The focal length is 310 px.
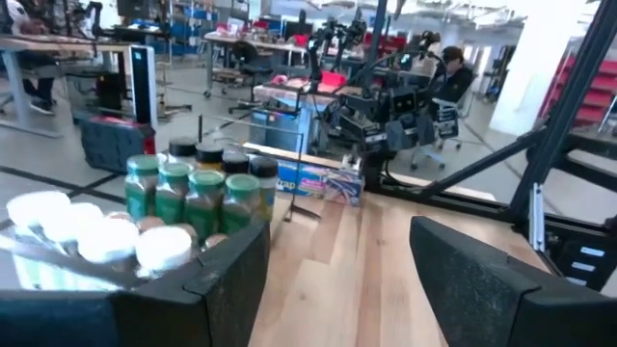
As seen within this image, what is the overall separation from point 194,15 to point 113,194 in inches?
143.95

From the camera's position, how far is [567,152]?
73.0cm

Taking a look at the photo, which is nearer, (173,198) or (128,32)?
(173,198)

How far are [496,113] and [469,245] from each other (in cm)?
544.5

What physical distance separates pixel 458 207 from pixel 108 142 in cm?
275.1

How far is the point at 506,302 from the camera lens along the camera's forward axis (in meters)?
0.061

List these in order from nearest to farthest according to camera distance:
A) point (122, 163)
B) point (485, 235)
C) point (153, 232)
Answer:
1. point (153, 232)
2. point (485, 235)
3. point (122, 163)

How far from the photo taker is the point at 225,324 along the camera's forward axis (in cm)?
6.5

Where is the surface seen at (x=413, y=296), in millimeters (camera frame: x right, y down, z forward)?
(157, 183, 474)

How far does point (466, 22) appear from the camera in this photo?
173.13 inches

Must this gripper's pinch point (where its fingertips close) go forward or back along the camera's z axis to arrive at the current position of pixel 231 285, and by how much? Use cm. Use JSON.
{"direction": "back", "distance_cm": 4.2}

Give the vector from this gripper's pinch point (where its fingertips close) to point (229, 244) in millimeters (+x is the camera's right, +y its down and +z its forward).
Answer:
(-31, -1, -28)

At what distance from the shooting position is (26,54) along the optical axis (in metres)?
3.200

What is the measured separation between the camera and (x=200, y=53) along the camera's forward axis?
5.053 metres

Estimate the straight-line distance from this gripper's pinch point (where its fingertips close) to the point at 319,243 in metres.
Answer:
0.471

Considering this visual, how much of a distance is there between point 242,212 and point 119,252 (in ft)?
0.518

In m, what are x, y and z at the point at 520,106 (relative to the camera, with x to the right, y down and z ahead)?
(3.061, -1.018, 4.515)

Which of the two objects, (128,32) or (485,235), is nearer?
(485,235)

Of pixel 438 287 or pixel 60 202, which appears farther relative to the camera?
pixel 60 202

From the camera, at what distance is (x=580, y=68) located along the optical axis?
633 millimetres

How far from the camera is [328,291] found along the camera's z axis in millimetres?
457

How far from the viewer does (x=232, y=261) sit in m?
0.070

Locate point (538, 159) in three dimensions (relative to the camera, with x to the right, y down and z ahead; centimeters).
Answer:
(52.7, -3.9, 71.4)

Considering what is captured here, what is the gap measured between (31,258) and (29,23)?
4265mm

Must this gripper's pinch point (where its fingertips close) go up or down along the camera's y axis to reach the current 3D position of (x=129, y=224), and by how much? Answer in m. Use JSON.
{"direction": "down", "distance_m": 0.025}

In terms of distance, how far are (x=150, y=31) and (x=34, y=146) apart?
99.06 inches

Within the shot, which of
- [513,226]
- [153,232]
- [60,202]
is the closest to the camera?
[153,232]
